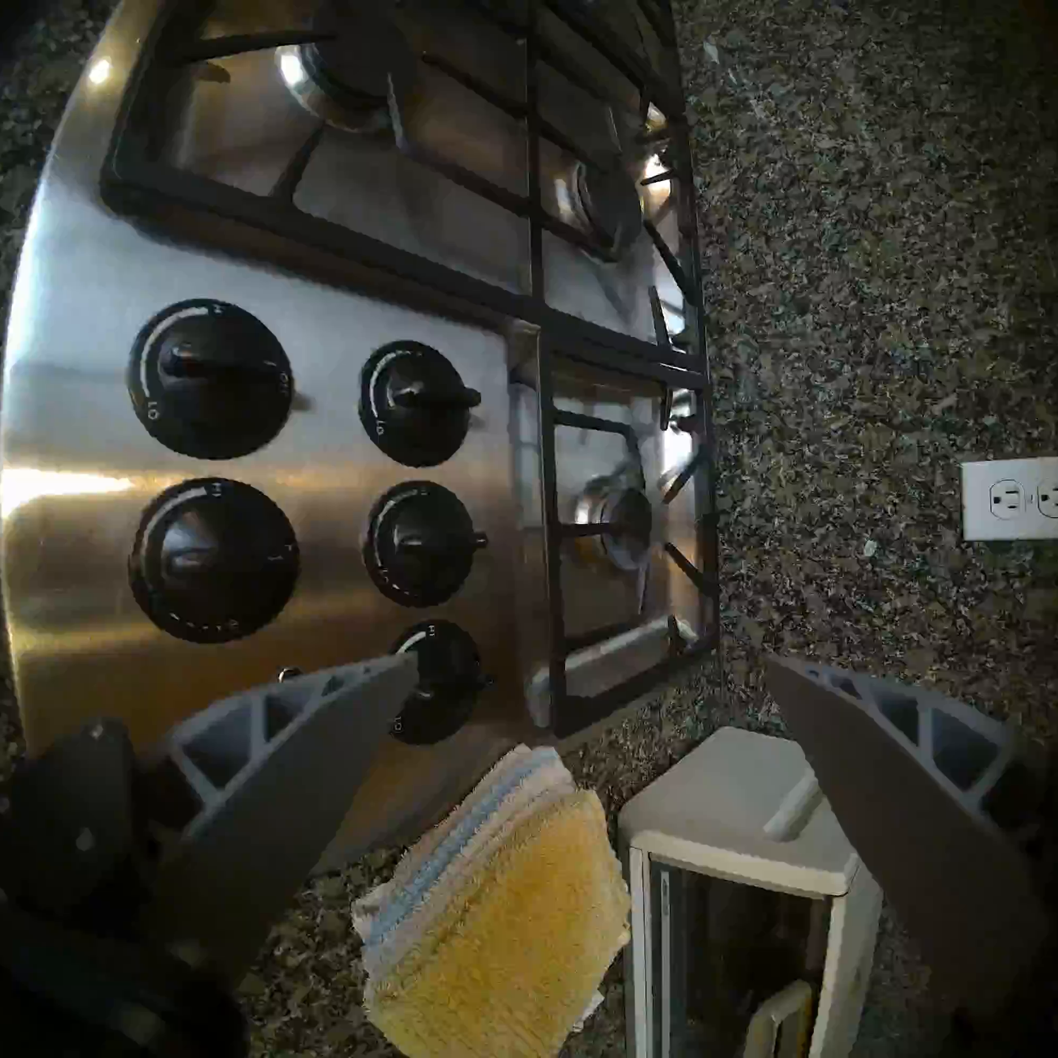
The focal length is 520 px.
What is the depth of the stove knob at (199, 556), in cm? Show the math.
Physical size ≈ 6.7 cm
Edges: (136, 537), (294, 586)
Apparent size = √((294 − 136)² + (586 − 537)²) = 165 px
Depth = focal length × physical size / apparent size = 520 × 6.7 / 165 = 21.1 cm
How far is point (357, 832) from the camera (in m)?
0.246
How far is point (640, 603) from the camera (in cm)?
43.9
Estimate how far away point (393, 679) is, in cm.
9.8
